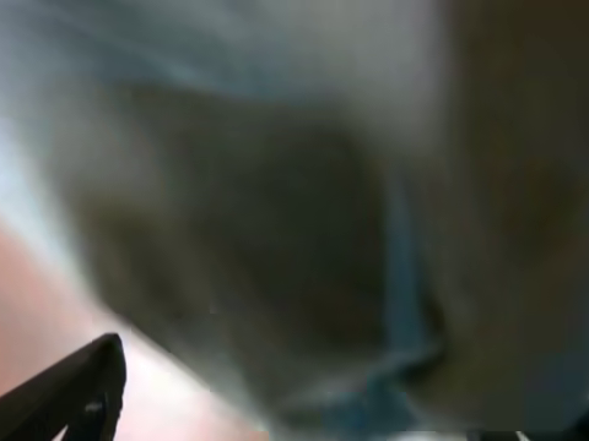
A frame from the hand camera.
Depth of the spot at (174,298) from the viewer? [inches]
5.1 inches.
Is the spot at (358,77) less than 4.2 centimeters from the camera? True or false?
False.
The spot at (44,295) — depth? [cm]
12.9 centimeters.
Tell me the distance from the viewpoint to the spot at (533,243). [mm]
120 millimeters.
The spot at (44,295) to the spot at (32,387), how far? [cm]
7.3 centimeters.
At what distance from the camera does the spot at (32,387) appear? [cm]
6.6 centimeters.
